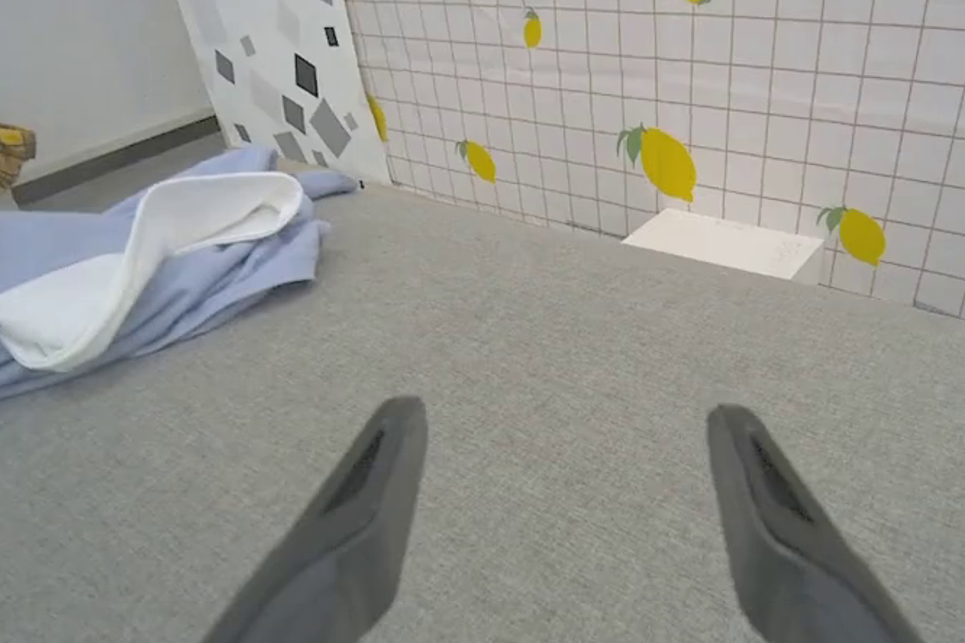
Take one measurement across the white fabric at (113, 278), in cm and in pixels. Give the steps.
Physical size ~ 15.5 cm
Opposite edges: (8, 351), (270, 172)
Apparent size = sqrt((270 - 8)**2 + (351 - 172)**2) = 317 px
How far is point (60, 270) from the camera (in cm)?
34.5
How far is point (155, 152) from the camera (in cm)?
188.8
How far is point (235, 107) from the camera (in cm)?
151.4
